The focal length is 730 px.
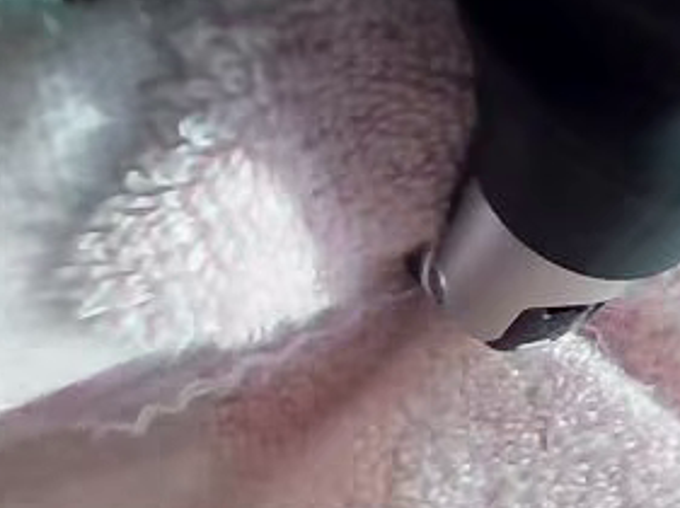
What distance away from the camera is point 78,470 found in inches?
5.00

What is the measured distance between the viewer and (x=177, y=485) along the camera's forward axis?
12.2cm

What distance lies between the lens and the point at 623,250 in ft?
0.221

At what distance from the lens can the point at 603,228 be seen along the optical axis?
67mm

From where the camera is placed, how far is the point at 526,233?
7.1 cm

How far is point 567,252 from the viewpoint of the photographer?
0.070 metres
